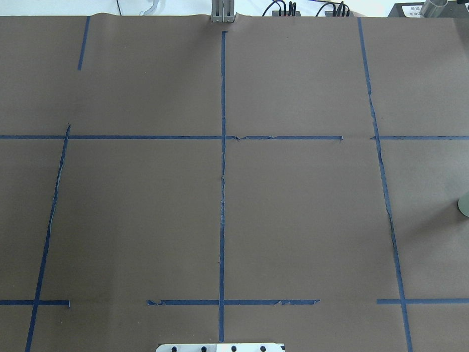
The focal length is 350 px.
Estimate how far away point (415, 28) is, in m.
1.028
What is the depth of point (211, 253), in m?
0.790
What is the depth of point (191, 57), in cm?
98.7
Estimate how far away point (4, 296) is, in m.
0.755
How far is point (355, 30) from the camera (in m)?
1.022
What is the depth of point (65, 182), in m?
0.852
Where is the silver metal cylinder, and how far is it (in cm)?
(431, 9), 107.6 cm
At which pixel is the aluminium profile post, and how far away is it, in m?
(222, 11), 0.992 m
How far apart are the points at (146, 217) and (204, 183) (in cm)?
16.2
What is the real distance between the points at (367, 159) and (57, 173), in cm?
77.8
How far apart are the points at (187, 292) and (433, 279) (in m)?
0.553
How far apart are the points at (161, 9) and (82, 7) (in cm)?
26.8
